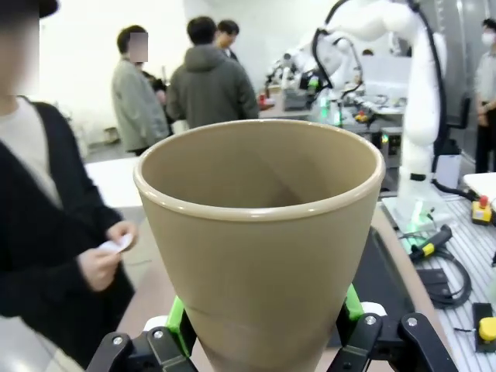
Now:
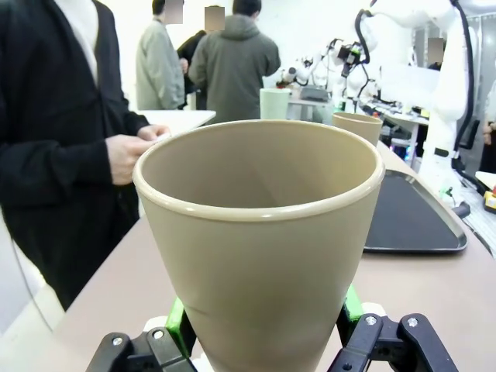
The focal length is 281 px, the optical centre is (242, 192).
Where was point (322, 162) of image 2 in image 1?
moved
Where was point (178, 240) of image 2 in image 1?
on the gripper
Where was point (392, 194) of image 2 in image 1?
hidden
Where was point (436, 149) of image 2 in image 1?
[412, 175]
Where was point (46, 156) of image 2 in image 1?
[36, 282]
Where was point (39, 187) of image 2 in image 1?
[38, 307]
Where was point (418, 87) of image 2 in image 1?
[402, 76]
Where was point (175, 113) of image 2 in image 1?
hidden
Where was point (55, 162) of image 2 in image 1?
[44, 286]
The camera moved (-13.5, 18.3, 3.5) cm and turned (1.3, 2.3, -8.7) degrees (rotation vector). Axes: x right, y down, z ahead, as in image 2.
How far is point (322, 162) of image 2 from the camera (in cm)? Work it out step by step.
In image 1: it moved, so can't triangulate
Depth ≈ 11.1 cm
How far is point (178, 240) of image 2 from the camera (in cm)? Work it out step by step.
In image 1: it moves with the camera, so can't triangulate
Depth ≈ 6.7 cm
